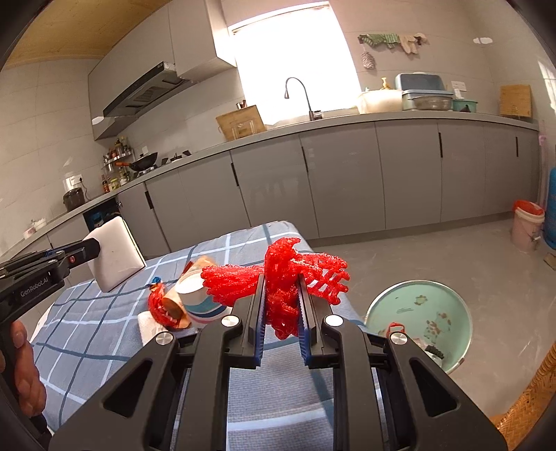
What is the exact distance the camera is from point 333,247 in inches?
52.51

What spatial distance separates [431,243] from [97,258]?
1.43 metres

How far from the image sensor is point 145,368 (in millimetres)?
49

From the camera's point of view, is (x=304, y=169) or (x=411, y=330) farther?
(x=304, y=169)

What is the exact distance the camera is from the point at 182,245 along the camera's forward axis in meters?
1.61

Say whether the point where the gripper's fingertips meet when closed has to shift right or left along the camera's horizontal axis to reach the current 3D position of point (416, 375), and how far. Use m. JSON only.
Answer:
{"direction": "right", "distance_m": 0.045}

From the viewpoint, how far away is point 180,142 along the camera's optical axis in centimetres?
181.4

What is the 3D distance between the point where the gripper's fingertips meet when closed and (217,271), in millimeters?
47

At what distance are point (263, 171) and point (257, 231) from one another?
73.3 cm

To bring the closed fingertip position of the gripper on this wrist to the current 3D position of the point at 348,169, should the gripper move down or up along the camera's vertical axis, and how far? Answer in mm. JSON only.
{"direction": "up", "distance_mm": 357}

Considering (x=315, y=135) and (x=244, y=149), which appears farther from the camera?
(x=244, y=149)

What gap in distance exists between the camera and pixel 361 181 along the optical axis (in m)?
1.12

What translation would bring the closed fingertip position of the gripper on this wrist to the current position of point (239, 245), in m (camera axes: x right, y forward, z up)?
(-0.096, 0.391, -0.007)

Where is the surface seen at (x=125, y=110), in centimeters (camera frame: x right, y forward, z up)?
(-155.9, 151.5, 119.5)

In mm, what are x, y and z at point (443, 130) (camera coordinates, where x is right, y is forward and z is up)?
(944, 858, 557)

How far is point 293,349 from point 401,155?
3.789ft

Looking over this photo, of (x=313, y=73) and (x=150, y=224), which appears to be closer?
(x=313, y=73)

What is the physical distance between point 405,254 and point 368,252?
0.22 m

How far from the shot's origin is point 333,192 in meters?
1.19

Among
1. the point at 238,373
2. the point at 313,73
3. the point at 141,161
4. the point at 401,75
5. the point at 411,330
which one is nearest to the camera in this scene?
the point at 238,373

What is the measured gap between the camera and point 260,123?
1505mm

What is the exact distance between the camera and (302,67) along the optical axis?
52.95 inches

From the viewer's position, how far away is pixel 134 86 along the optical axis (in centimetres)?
117.9

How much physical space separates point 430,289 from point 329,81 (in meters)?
1.62

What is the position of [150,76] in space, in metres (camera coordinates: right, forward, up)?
(-0.990, 1.129, 1.174)

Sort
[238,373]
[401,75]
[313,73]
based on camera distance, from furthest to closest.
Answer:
[313,73]
[401,75]
[238,373]

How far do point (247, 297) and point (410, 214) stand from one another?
132.6 cm
